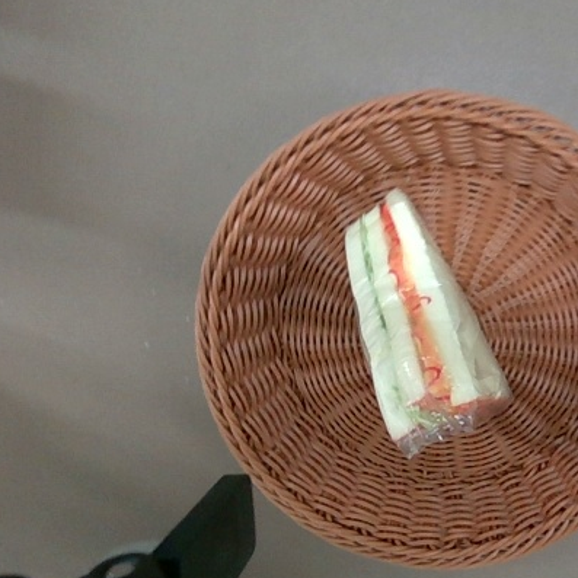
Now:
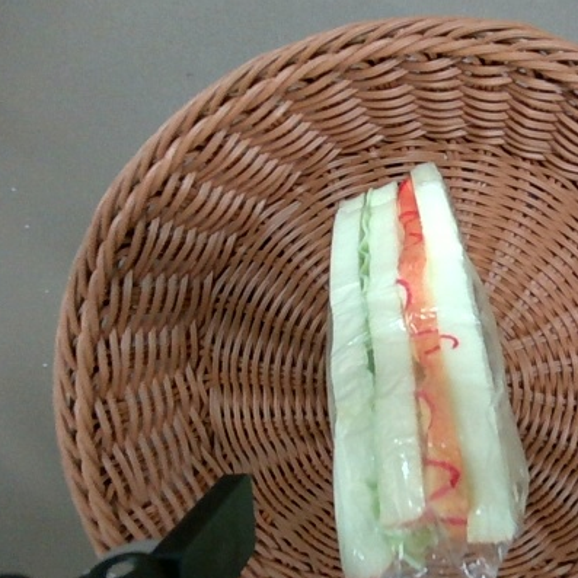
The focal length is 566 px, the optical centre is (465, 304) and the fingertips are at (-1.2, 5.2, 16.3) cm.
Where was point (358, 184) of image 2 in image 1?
[355, 211]
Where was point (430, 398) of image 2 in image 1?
[418, 334]
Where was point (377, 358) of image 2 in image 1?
[386, 319]
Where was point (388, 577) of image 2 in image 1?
[413, 432]
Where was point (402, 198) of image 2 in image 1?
[384, 216]
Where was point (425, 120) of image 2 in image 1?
[387, 159]
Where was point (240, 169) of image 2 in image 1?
[279, 223]
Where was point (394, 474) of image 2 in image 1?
[403, 376]
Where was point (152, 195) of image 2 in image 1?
[231, 254]
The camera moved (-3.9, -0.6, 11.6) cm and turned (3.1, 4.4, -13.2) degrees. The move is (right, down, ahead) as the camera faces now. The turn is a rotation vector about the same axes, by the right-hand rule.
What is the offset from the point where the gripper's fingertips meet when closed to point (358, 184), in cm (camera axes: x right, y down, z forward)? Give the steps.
Same point in image 1: (355, 211)
Lens distortion: small
Without the rotation = (355, 211) rotated by (-3.1, -4.4, 13.2) degrees = (332, 213)
Disparity in y = 213 - 184 = 29 px
Pixels from centre = 213 - 304 = -91 px
Depth = (focal length · move down - pixels from centre · move ahead) / disparity = (566 · (-0.6) - (-91) · 11.6) / 29 = (-339.6 - (-1055.6)) / 29 = 716 / 29 = 24.7 cm
Right of the camera = (x - centre x) · depth / focal length = (358 - 465) · 24.7 / 566 = -4.7 cm
Down from the camera = (y - centre y) · depth / focal length = (184 - 304) · 24.7 / 566 = -5.2 cm
Offset = (right, down, depth) - fingertips = (-4.7, -5.2, 24.7) - (-1.2, 5.2, 16.3) = (-3.5, -10.4, 8.4) cm
Would closing now pinch that exact spot? no
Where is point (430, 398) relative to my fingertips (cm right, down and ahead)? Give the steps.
Same point in image 1: (418, 334)
Lens distortion: small
Without the rotation = (418, 334) rotated by (-3.1, -4.4, 13.2) degrees = (365, 348)
Disparity in x = 365 - 430 = -65 px
Pixels from centre = 365 - 465 = -100 px
Depth = (focal length · move right - pixels from centre · move ahead) / disparity = (566 · (-3.9) - (-100) · 11.6) / (-65) = (-2207.4 - (-1160)) / (-65) = -1047.4 / (-65) = 16.1 cm
Right of the camera = (x - centre x) · depth / focal length = (430 - 465) · 16.1 / 566 = -1.0 cm
Down from the camera = (y - centre y) · depth / focal length = (398 - 304) · 16.1 / 566 = 2.7 cm
Offset = (right, down, depth) - fingertips = (-1.0, 2.7, 16.1) - (-1.2, 5.2, 16.3) = (0.2, -2.5, -0.2) cm
Would closing now pinch that exact spot? no
